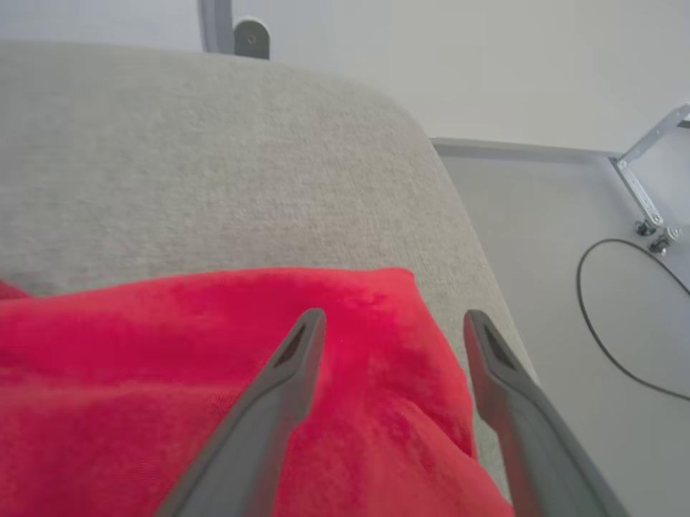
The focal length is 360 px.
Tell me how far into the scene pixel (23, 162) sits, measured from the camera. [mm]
192 millimeters

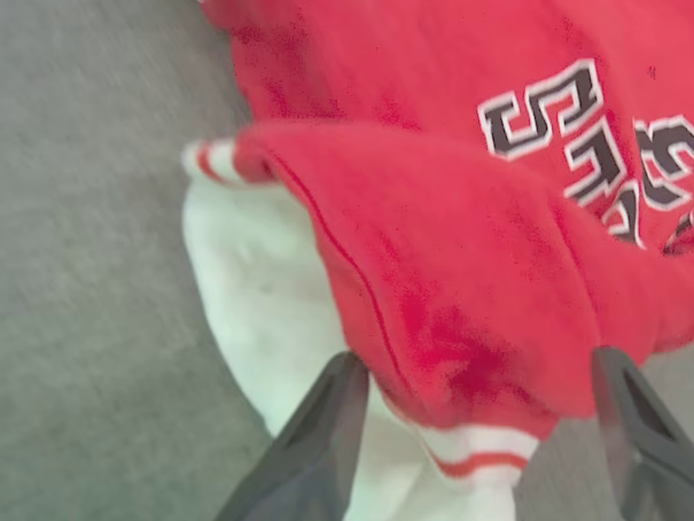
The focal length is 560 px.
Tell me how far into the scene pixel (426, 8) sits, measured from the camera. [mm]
211 millimeters

